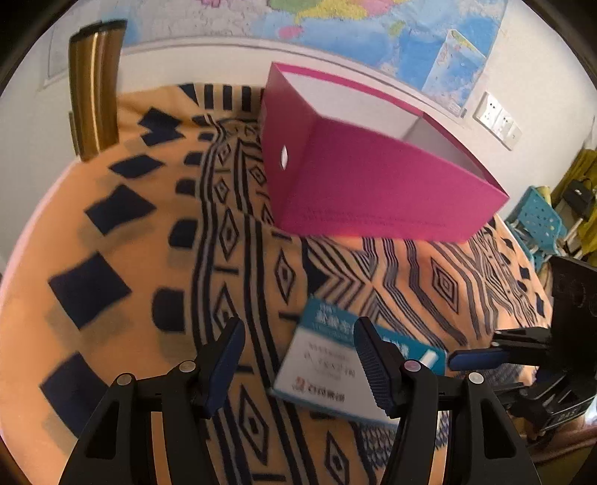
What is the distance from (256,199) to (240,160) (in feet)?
0.226

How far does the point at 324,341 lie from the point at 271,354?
3.2 centimetres

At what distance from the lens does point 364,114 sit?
0.319m

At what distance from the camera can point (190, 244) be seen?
15.9 cm

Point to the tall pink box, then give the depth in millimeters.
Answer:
[373,179], 153 millimeters

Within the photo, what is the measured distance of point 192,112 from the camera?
26.3cm

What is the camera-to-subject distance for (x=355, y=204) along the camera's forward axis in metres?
0.174

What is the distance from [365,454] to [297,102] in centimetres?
23.4

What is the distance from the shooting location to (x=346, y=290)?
0.172 meters

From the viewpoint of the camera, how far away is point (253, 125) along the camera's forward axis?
11.63 inches

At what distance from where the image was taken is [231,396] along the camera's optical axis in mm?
108

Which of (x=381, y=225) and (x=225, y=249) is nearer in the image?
(x=225, y=249)

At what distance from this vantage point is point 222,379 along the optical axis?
7.4cm

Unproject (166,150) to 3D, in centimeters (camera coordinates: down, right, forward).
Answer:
(-14.1, -16.6, 22.8)

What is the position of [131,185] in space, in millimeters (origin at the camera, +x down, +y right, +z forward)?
(-76, -166, 173)

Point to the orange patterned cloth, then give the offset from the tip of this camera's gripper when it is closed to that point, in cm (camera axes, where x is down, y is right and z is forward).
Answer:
[131,261], offset (-3.5, -12.2, 0.4)

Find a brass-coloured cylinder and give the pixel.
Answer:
(95,86)

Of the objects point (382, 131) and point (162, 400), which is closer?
point (162, 400)

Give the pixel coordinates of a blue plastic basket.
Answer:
(537, 220)

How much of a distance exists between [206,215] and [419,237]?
0.733 feet

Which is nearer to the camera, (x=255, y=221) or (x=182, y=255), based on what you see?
(x=182, y=255)
